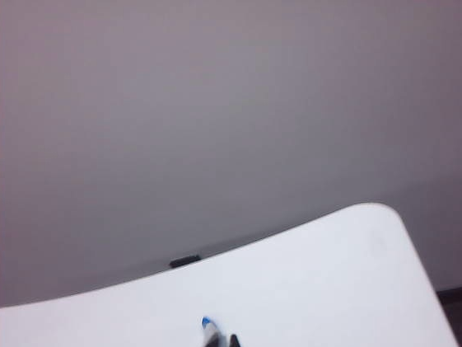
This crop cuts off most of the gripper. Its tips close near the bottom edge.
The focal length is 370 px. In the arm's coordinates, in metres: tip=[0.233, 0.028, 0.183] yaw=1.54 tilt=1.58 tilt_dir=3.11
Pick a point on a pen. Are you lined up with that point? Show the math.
Pen: at (207, 324)
Where the gripper would land, going straight down: below the image
Offset right in the image ≈ -0.154 m
Offset up in the image ≈ 0.236 m
Image right, in the arm's axes = (cos(yaw), sin(yaw)) = (cos(1.54), sin(1.54)) = (0.031, 1.000)
Image up, in the arm's axes = (-sin(yaw), cos(yaw)) = (-1.000, 0.031)
Move = offset right · image right + offset up · image up = -0.154 · (0.031, 1.000) + 0.236 · (-1.000, 0.031) = (-0.241, -0.147) m
Target = tip + move = (0.233, 0.028) + (-0.241, -0.147) = (-0.008, -0.119) m
Distance to move = √((-0.241)² + (-0.147)²) = 0.282 m
Lined up (within 0.02 m)? 0.282 ≥ 0.02, so no
